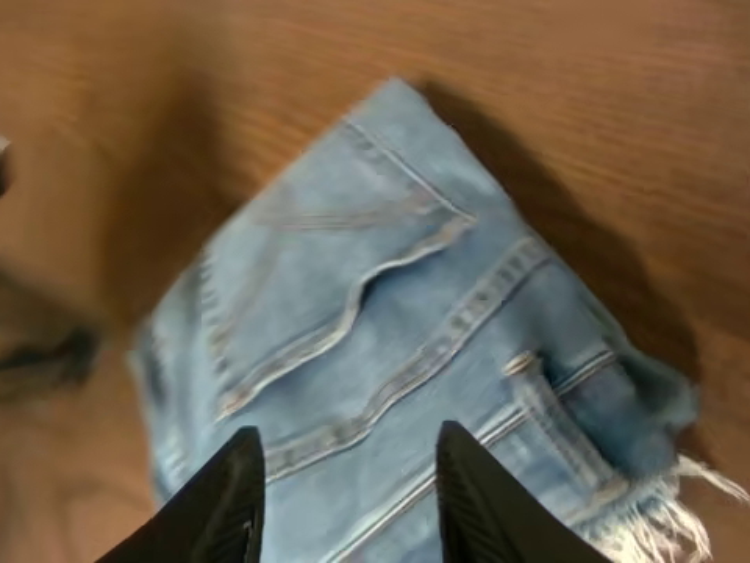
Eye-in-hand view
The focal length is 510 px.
- tool-frame move to the frayed hem: Right by 12.4 cm, then down by 10.8 cm, then forward by 7.3 cm.
- the back pocket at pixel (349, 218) distance (gripper tips): 16.3 cm.
